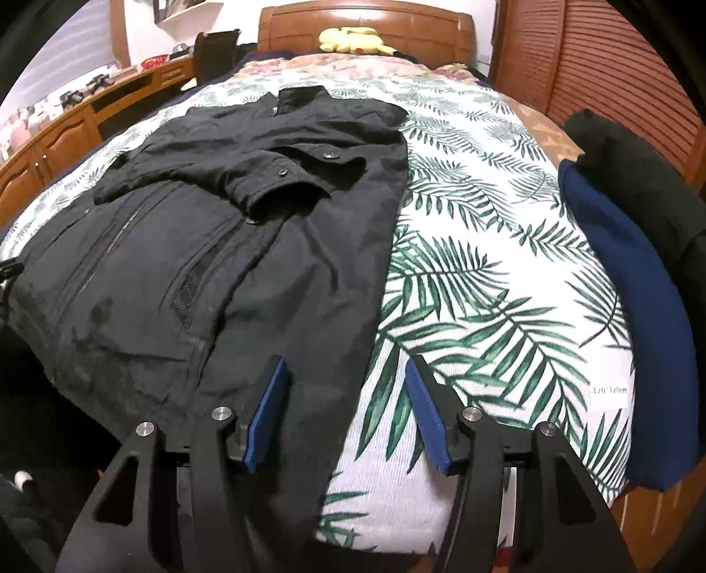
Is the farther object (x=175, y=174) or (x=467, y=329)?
(x=175, y=174)

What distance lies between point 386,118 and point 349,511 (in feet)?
1.437

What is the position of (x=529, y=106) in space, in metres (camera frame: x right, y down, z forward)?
(0.754, -0.760, 0.711)

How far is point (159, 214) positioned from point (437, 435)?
0.893ft

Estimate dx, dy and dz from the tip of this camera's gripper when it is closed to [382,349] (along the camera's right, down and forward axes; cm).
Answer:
(1.8, -0.8, 0.2)

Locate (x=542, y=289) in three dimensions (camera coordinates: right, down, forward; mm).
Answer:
(144, -2, 158)

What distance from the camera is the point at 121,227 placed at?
0.198 m

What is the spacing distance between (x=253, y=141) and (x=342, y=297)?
27.3 cm

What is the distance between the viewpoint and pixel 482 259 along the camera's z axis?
0.189 m

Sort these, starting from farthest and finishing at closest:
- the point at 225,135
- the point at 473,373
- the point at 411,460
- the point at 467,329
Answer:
the point at 225,135 → the point at 467,329 → the point at 473,373 → the point at 411,460

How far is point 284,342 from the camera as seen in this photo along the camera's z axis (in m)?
0.134

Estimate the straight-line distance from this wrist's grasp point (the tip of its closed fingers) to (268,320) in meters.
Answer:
0.049

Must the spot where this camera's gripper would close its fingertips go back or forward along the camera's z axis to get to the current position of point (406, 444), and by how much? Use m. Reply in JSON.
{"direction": "back", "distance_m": 0.030}

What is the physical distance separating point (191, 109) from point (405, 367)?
0.695 m

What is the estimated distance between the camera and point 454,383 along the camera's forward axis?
0.117 meters

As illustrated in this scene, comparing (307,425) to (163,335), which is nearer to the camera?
(307,425)

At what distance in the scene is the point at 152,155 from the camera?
30.4 centimetres

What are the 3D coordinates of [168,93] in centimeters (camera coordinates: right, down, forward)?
(-117.4, -133.1, 115.4)

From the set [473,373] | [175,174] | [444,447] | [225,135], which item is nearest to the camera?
[444,447]

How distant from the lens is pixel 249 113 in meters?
0.446

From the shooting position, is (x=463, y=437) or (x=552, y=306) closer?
(x=463, y=437)

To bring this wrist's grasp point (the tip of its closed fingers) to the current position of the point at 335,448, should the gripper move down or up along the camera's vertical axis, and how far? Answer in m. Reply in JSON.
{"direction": "down", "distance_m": 0.029}

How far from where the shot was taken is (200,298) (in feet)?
0.479

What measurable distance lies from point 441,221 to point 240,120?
439mm

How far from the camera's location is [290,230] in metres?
0.190

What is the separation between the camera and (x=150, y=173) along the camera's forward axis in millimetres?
264
